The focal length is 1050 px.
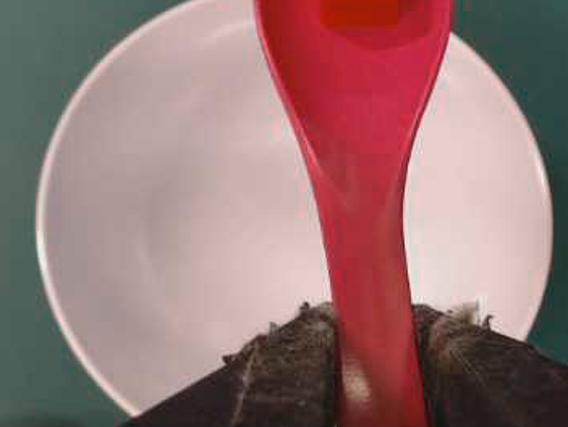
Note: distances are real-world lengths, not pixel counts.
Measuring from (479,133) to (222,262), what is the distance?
9.5cm

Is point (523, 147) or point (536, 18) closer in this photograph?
point (523, 147)

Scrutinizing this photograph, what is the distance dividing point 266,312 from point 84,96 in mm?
93

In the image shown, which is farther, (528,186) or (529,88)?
(529,88)

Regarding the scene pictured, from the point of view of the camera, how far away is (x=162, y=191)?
1.163 ft

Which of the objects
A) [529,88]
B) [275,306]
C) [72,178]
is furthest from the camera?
[529,88]

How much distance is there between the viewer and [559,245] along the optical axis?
375 mm

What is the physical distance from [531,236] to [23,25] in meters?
0.203

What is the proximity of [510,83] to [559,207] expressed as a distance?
0.166 feet

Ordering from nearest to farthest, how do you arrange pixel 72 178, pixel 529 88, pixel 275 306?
pixel 72 178 → pixel 275 306 → pixel 529 88

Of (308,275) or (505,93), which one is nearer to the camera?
(505,93)

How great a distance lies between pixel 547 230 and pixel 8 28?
211mm

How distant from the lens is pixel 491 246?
333 millimetres

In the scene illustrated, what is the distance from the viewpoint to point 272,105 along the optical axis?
36.6 cm

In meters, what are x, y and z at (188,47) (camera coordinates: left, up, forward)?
(0.030, 0.053, 0.339)

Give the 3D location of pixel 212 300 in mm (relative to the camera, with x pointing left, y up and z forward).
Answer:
(24, -29, 351)

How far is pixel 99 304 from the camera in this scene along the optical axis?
0.317 m

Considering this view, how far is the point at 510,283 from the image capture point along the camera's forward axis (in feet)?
1.040

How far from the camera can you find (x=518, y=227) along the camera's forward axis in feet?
1.059

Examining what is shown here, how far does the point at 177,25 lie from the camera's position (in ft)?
1.087

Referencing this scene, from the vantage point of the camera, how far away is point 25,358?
35.8 centimetres

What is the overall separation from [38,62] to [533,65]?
0.183m

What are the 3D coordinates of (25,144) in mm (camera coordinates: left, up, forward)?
(93, 25, 381)
